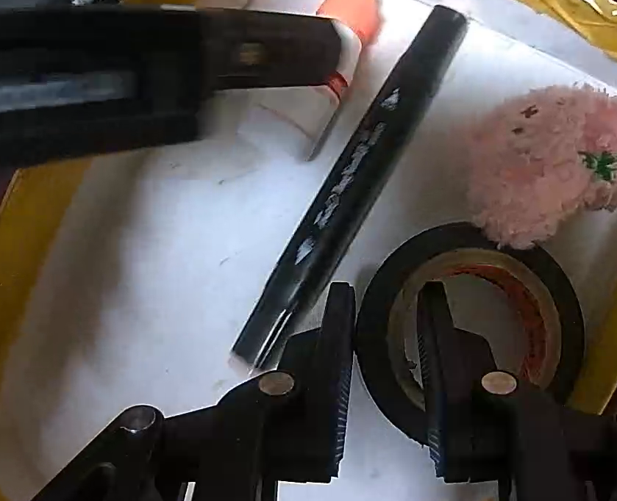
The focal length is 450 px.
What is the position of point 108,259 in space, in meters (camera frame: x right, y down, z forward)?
(-0.079, 0.006, 0.167)

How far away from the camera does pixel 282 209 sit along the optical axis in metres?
0.15

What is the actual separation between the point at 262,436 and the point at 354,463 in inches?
2.92

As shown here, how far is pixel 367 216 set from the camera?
0.448 ft

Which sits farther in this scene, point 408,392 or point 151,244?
point 151,244

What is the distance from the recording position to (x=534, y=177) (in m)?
0.09

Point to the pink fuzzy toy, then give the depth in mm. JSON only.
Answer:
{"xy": [561, 157], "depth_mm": 89}

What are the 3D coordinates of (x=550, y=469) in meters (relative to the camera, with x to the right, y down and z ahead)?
(0.033, 0.034, 0.054)

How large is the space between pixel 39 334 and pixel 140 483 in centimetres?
14.8

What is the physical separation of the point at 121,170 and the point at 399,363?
5.05 inches

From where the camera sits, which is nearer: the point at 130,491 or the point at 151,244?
the point at 130,491

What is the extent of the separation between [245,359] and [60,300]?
0.299ft

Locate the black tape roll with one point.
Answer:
[469,326]

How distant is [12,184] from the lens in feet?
0.45

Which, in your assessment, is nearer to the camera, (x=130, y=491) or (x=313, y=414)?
(x=130, y=491)

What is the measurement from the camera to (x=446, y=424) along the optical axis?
0.235ft

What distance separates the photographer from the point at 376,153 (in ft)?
0.44

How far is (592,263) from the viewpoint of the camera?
112 millimetres

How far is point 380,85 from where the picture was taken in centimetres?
14.0
